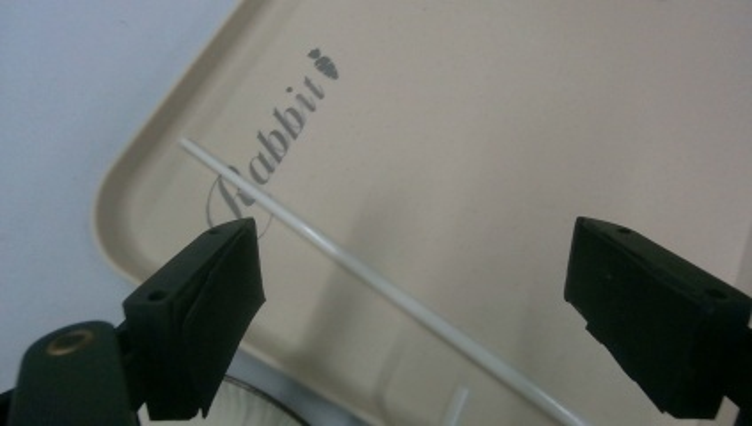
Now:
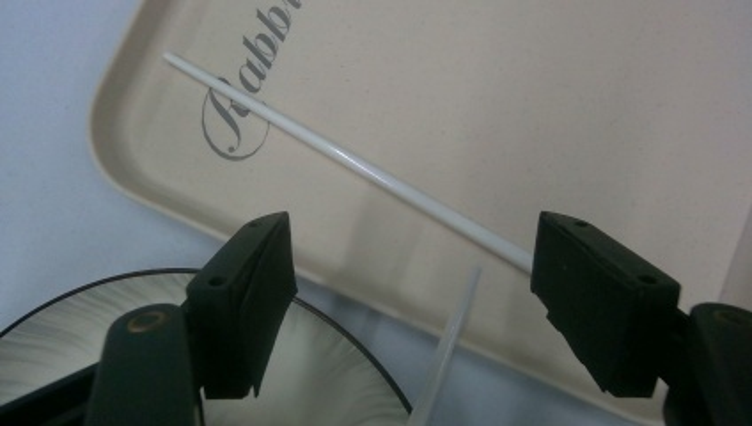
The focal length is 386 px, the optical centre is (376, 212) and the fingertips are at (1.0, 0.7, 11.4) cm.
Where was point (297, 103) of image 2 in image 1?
[301, 199]
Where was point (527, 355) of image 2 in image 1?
out of view
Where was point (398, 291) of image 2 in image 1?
[384, 401]
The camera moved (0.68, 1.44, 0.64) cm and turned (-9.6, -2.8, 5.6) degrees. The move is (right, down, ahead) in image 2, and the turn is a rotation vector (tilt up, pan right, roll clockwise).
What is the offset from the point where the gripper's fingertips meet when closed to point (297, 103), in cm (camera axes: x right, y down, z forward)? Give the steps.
Same point in image 1: (301, 199)
Lens distortion: small
With the camera's turn undone = (301, 199) rotated by (9.6, 2.8, -5.6) degrees = (315, 140)
Shift in y = 140 - 103 = 37 px
Pixels from centre = 140 - 212 = -72 px
Depth = (focal length * move down - pixels from centre * move ahead) / shift = (386 * 1.44 - (-72) * 0.64) / 37 = (555.84 - (-46.08)) / 37 = 601.92 / 37 = 16.3 cm
Right of the camera = (x - centre x) * depth / focal length = (297 - 376) * 16.3 / 386 = -3.3 cm
Down from the camera = (y - centre y) * depth / focal length = (103 - 212) * 16.3 / 386 = -4.6 cm
From the fingertips = (right, down, depth) - fingertips = (-3.3, -4.6, 16.3) - (1.0, 0.7, 11.4) = (-4.3, -5.3, 4.9) cm
Would closing now pinch that exact spot? no
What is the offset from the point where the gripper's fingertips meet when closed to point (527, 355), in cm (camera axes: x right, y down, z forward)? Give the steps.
Same point in image 1: out of view, so can't triangulate
Estimated depth ≈ 14.8 cm
Right of the camera = (x - centre x) * depth / focal length = (527 - 376) * 14.8 / 386 = 5.8 cm
Down from the camera = (y - centre y) * depth / focal length = (355 - 212) * 14.8 / 386 = 5.5 cm
From the fingertips = (right, down, depth) - fingertips = (5.8, 5.5, 14.8) - (1.0, 0.7, 11.4) = (4.8, 4.8, 3.4) cm
Would closing now pinch that exact spot? no
